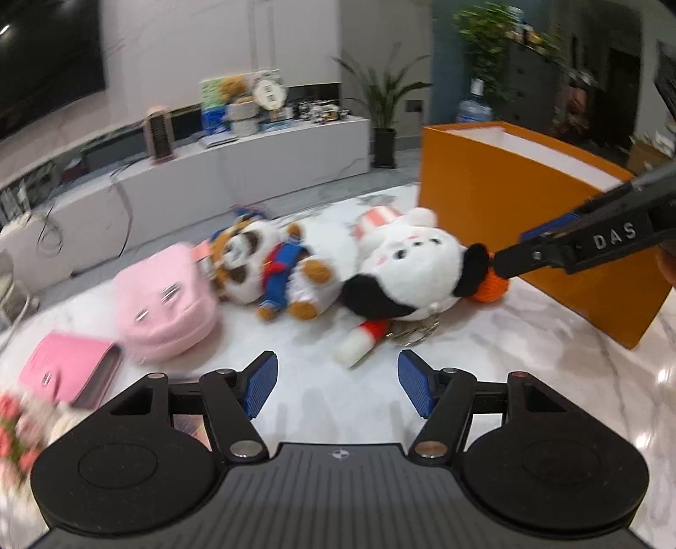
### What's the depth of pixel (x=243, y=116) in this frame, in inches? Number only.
48.0

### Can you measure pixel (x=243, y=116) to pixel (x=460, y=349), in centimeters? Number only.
137.3

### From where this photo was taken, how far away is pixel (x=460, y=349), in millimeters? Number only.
222

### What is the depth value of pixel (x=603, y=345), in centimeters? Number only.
20.9

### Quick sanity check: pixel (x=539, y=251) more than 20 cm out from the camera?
no

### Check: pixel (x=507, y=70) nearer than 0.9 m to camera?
no

